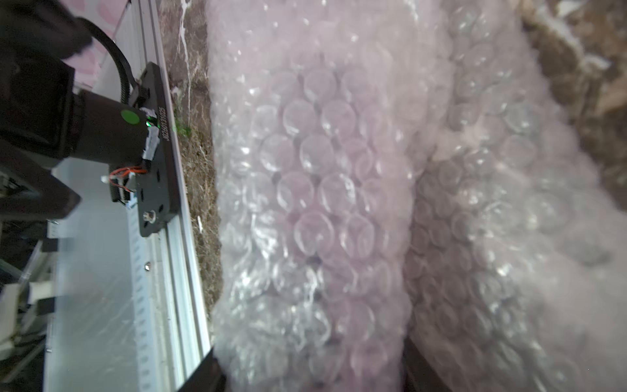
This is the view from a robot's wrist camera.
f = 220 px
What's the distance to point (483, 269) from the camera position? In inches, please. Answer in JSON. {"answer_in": 3.4}
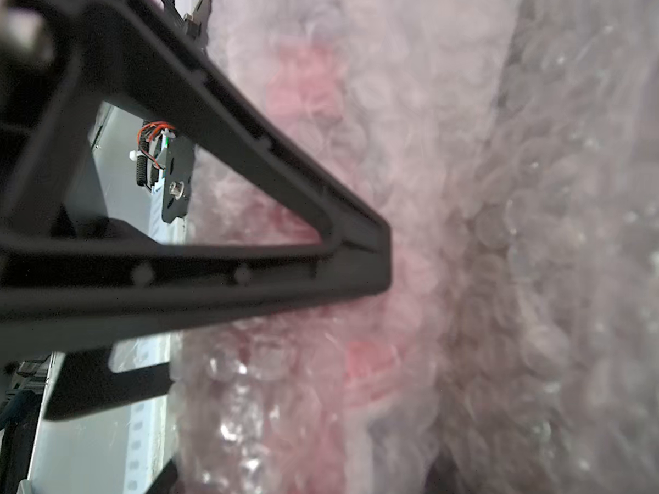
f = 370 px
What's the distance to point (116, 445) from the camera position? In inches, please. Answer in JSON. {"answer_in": 10.2}
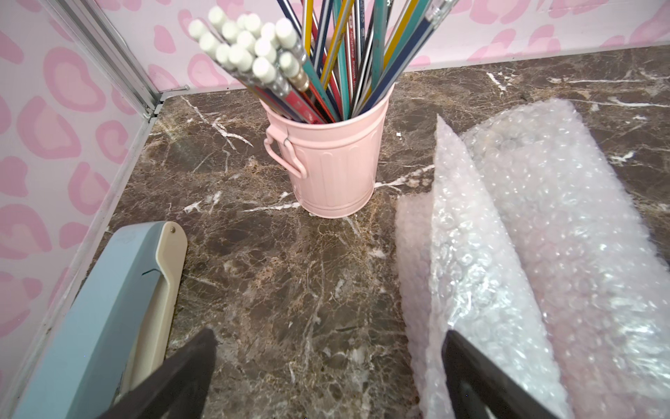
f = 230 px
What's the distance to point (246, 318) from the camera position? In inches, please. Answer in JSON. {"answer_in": 7.9}
